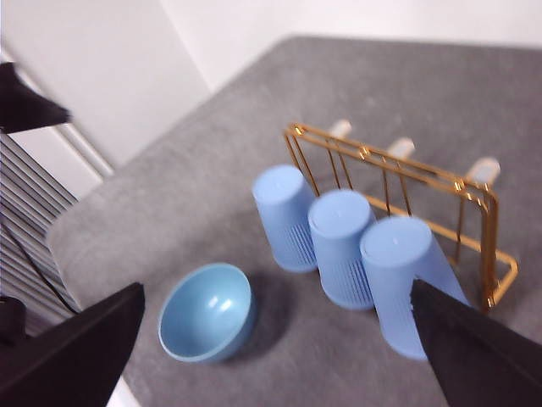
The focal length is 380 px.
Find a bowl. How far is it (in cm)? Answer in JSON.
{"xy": [207, 311], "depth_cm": 49.4}
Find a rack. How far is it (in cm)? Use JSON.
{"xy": [399, 169], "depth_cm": 32.4}
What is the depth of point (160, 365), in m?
0.490
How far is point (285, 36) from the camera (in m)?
1.047
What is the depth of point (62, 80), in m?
1.338
